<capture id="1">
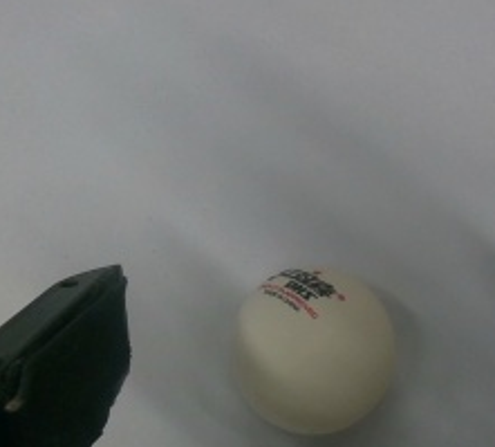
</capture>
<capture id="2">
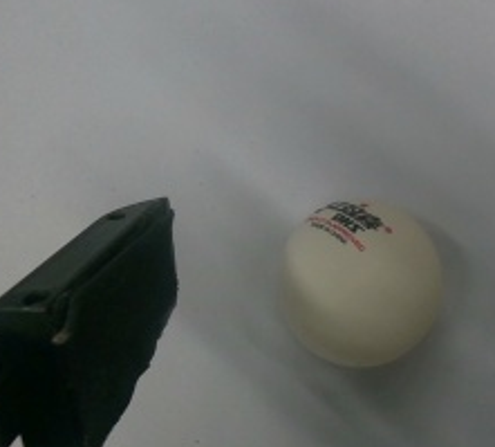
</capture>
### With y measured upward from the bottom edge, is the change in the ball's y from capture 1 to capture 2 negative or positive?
Positive

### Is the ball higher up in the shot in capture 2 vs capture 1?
Yes

